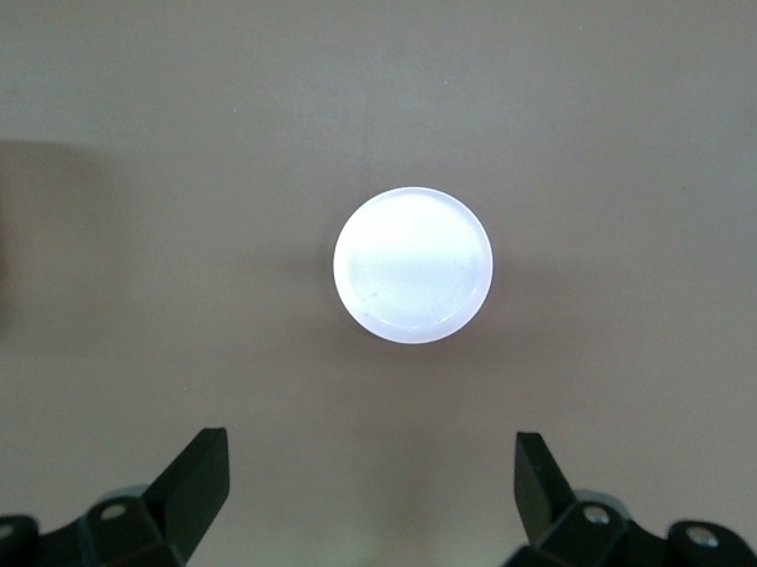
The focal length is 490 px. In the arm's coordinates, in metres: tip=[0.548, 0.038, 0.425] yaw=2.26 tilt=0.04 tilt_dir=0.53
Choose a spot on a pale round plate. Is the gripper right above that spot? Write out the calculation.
Pale round plate: at (412, 249)
Going straight down, the gripper lands at: (397, 260)
Error right in the image ~ 0.017 m
Error up in the image ~ 0.013 m
Image right, in the arm's axes = (cos(yaw), sin(yaw)) = (cos(2.26), sin(2.26)) = (-0.636, 0.772)
Image up, in the arm's axes = (-sin(yaw), cos(yaw)) = (-0.772, -0.636)
Move = error right * image right + error up * image up = 0.017 * (-0.636, 0.772) + 0.013 * (-0.772, -0.636) = (-0.021, 0.005) m
Target = tip + move = (0.548, 0.038) + (-0.021, 0.005) = (0.527, 0.043) m
Length of the move = sqrt((-0.021)**2 + 0.005**2) = 0.022 m
Lined up (within 0.02 m)? 0.022 >= 0.02, so no
